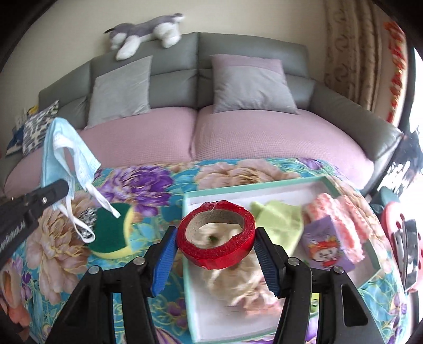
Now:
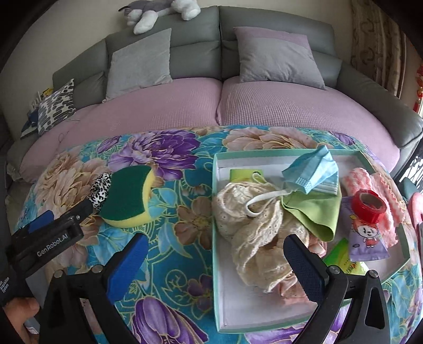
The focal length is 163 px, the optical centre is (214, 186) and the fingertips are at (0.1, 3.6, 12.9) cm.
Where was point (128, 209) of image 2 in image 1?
[112, 242]
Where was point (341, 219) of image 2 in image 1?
[303, 245]
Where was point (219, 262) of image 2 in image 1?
[193, 285]
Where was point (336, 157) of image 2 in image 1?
[301, 185]
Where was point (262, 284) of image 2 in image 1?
[228, 298]
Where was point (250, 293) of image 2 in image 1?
[221, 312]
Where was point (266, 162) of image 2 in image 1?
[232, 197]
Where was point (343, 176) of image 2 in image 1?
[307, 203]
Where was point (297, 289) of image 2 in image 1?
[259, 303]
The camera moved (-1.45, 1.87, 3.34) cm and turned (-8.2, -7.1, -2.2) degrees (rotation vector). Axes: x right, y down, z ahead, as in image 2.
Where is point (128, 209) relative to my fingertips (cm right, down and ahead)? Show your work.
In image 1: (112, 242)
Lens distortion: too large to triangulate
Depth by eye ≈ 19.0 cm
Right of the camera ≈ -11.2 cm
Down from the camera ≈ 2.9 cm
Offset = (right, down, depth) - fingertips = (-11.2, 2.9, 19.0) - (0.1, 3.6, 12.9) = (-11.3, -0.7, 6.1) cm
Between the fingers? no
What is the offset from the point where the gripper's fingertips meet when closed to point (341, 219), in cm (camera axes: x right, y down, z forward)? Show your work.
In image 1: (303, 245)
Lens distortion: too large to triangulate
Depth by eye ≈ 15.2 cm
Right of the camera ≈ 15.7 cm
Down from the camera ≈ 4.0 cm
Offset = (right, down, depth) - fingertips = (15.7, 4.0, 15.2) - (0.1, 3.6, 12.9) = (15.6, 0.4, 2.3) cm
Between the fingers? no
